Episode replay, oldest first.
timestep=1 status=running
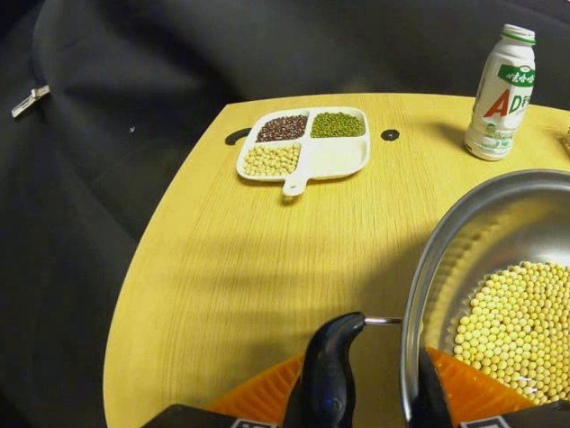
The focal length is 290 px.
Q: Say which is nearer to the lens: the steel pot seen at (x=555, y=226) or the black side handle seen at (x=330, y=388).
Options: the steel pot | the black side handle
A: the black side handle
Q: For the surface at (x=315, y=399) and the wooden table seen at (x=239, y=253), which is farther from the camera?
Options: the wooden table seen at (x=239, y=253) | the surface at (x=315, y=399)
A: the wooden table seen at (x=239, y=253)
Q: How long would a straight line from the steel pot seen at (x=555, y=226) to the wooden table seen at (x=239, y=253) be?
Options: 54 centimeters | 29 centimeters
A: 29 centimeters
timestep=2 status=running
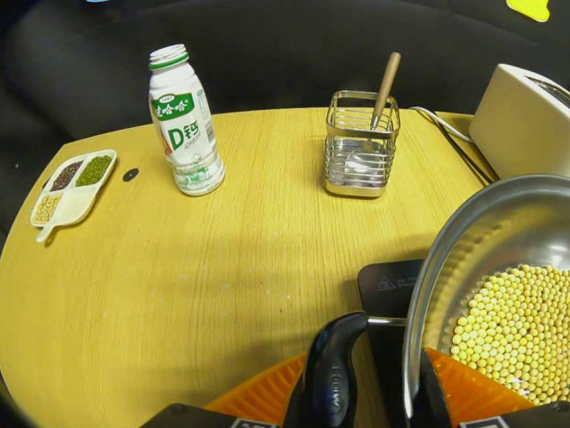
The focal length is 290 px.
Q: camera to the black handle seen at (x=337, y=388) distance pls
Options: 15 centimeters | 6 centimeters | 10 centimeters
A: 10 centimeters
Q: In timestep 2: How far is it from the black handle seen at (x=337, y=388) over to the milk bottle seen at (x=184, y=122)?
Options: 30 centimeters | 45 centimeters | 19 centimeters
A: 30 centimeters
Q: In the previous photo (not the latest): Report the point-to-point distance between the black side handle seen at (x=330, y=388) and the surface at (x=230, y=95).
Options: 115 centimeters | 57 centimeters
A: 57 centimeters
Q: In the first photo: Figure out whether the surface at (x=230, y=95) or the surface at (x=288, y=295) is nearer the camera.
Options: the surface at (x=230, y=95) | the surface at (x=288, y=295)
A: the surface at (x=288, y=295)
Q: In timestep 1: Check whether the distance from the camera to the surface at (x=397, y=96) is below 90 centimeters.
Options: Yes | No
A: Yes
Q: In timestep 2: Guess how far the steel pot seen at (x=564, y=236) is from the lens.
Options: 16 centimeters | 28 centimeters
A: 16 centimeters
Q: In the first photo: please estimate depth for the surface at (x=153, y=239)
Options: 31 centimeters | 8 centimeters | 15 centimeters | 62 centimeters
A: 31 centimeters
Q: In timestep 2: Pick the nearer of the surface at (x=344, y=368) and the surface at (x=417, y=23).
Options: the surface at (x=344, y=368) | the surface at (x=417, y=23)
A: the surface at (x=344, y=368)
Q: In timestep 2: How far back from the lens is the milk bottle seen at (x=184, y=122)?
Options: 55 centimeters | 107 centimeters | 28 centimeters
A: 28 centimeters
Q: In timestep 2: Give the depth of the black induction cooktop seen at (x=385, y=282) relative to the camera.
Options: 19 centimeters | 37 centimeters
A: 19 centimeters
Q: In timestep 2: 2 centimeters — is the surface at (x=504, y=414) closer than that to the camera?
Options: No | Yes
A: No
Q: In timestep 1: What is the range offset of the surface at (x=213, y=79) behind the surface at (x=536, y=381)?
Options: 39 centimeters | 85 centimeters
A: 39 centimeters
